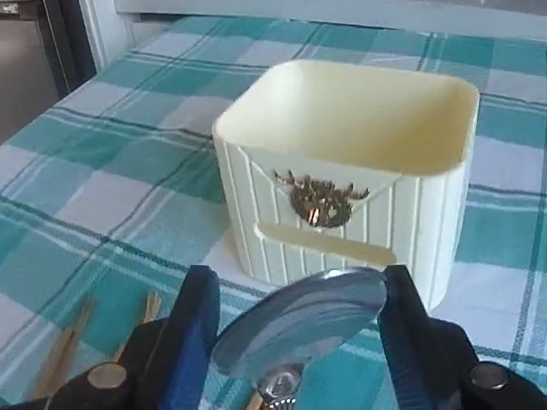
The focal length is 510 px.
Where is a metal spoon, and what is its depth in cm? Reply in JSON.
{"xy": [304, 320], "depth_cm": 11.4}
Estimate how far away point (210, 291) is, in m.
0.111
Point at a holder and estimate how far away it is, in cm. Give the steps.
Location: (413, 224)
Edge pixels: (217, 157), (464, 195)
Size in the image = √((464 - 217)² + (195 - 157)²) = 250 px
Physical size ≈ 15.4 cm
Distance from the camera = focal length · physical size / size in the image = 510 · 15.4 / 250 = 31.4 cm
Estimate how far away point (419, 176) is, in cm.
27.1
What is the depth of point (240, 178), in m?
0.324
